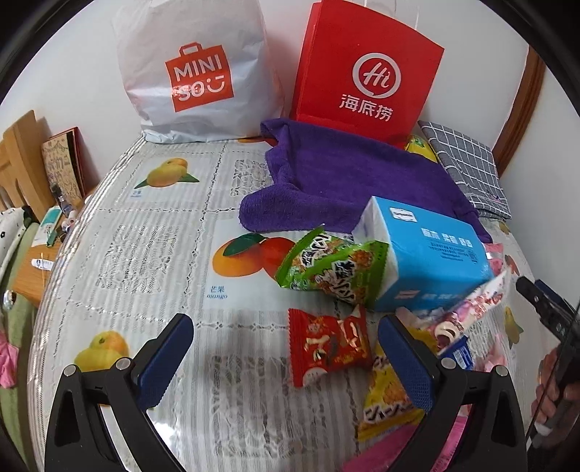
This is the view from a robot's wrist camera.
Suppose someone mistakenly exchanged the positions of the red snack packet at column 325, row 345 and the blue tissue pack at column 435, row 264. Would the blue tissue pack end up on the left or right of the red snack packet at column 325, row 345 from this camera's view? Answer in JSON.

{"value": "left"}

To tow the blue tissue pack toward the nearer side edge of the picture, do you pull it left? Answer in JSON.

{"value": "no"}

